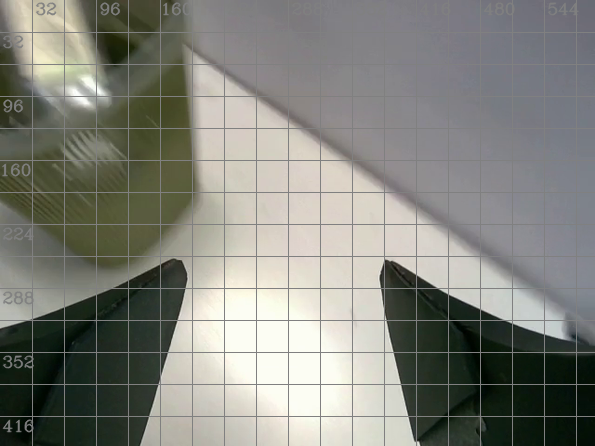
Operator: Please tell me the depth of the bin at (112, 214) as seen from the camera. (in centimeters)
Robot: 37.9 cm.
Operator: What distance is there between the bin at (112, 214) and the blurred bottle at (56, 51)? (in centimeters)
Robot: 15.5 cm.
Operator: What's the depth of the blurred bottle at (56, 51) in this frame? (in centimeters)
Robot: 29.7 cm.
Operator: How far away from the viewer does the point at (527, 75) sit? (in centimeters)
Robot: 36.5 cm.
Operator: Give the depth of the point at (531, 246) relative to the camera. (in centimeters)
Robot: 52.4 cm.
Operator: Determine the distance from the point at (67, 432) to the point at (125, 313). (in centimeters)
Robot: 3.0 cm.
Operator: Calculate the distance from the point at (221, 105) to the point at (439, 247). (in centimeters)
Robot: 44.1 cm.
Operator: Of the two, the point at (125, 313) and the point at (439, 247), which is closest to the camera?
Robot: The point at (125, 313).
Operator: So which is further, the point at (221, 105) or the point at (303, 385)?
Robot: The point at (221, 105).
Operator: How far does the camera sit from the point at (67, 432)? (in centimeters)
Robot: 7.7 cm.
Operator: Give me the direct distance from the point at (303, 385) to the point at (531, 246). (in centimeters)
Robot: 38.0 cm.
